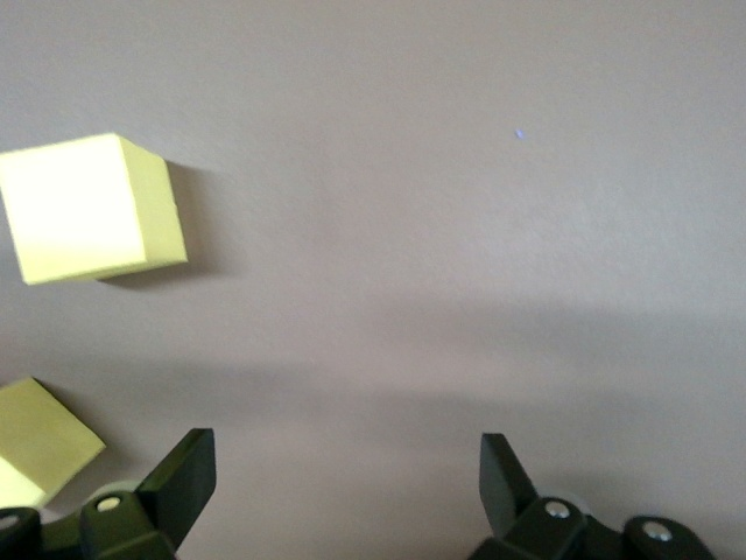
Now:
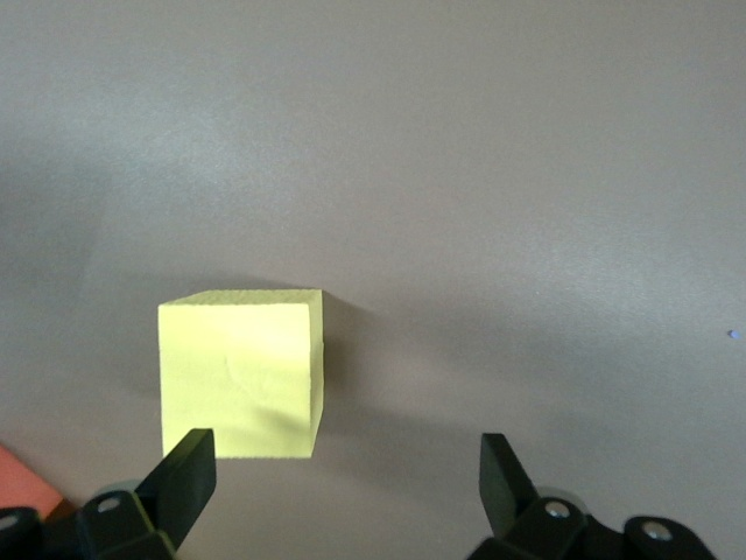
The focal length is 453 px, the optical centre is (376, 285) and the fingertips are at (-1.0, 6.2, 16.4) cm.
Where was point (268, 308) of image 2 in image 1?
[84, 144]
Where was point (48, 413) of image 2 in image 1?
out of view
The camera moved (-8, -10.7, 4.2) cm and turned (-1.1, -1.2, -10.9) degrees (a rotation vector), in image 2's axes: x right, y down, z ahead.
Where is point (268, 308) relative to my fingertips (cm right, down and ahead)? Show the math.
Match in image 1: (84, 144)
Lens distortion: small
Corrected for the turn = (84, 144) rotated by (1.1, 1.2, 10.9) degrees = (128, 85)
Parallax in y = 85 − 308 = -223 px
Pixels from centre = 85 − 285 = -200 px
Depth = (focal length × move down − pixels from centre × move ahead) / parallax = (453 × (-10.7) − (-200) × 4.2) / (-223) = (-4847.1 − (-840)) / (-223) = -4007.1 / (-223) = 18.0 cm
Right of the camera = (x − centre x) × depth / focal length = (268 − 376) × 18.0 / 453 = -4.3 cm
Down from the camera = (y − centre y) × depth / focal length = (308 − 285) × 18.0 / 453 = 0.9 cm
Offset = (right, down, depth) − fingertips = (-4.3, 0.9, 18.0) − (-1.0, 6.2, 16.4) = (-3.3, -5.3, 1.6) cm
If I closed now, would that point be between the fingertips? no
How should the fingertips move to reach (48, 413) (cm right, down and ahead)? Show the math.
Match in image 1: out of view, so can't triangulate
Depth ≈ 24.0 cm
Right of the camera ≈ -17.6 cm
Down from the camera ≈ 6.9 cm
Offset = (right, down, depth) − fingertips = (-17.6, 6.9, 24.0) − (-1.0, 6.2, 16.4) = (-16.6, 0.7, 7.6) cm
If I closed now, would that point be between the fingertips? no
